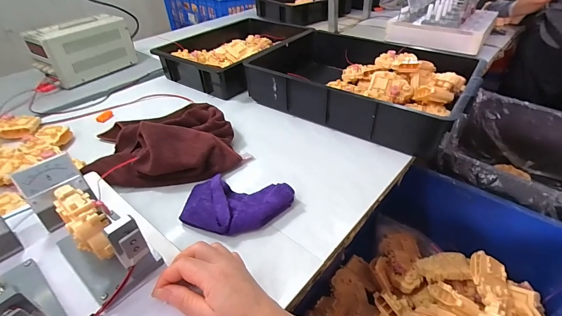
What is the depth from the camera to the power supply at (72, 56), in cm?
90.4
